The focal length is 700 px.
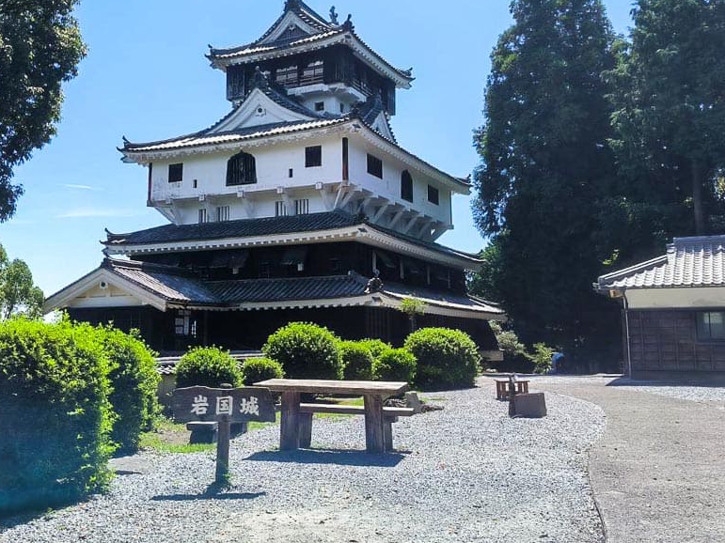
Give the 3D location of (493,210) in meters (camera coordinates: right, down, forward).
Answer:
(7.99, -3.80, 43.89)

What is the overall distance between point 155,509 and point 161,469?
2133mm

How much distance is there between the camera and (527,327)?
42.6 meters

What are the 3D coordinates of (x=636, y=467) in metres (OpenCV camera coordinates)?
(3.25, 2.32, 8.91)

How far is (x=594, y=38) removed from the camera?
42.1 metres

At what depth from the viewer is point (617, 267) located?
38.3m

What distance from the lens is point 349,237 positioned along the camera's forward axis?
87.7 feet

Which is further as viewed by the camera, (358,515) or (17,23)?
(17,23)

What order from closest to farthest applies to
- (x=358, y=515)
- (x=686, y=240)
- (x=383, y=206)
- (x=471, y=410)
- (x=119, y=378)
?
(x=358, y=515)
(x=119, y=378)
(x=471, y=410)
(x=686, y=240)
(x=383, y=206)

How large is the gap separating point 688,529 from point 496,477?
2.58m

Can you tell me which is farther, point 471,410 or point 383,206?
point 383,206

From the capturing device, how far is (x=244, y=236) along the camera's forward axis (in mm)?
28525

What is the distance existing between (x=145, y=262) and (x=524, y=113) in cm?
2466

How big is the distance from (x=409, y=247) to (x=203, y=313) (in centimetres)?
944

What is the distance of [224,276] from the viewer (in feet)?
96.1

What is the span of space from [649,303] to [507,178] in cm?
1956

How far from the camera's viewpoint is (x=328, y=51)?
3396cm

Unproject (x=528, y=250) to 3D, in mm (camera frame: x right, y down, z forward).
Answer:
(9549, -1294, 41531)

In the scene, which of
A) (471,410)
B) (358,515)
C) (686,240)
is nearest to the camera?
(358,515)

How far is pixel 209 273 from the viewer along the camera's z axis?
29.5 metres

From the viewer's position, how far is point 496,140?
42868 millimetres

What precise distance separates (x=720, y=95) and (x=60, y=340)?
116 feet

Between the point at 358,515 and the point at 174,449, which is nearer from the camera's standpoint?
the point at 358,515
